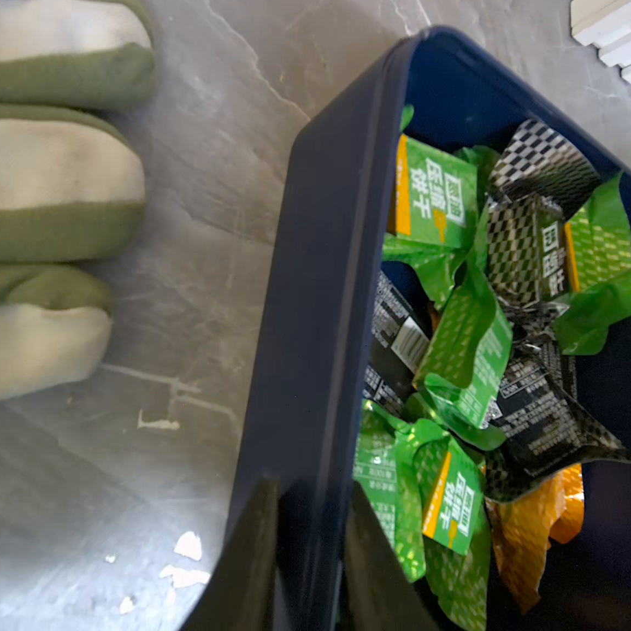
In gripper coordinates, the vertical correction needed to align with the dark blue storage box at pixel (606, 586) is 0.104 m down.
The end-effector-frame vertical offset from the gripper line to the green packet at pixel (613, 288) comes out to 0.019 m up.
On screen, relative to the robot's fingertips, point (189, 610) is lower.
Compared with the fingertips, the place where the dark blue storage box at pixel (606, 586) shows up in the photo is lower.
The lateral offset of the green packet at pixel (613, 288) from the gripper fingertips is 0.135 m to the right.
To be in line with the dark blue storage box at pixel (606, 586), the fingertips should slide 0.143 m to the right.
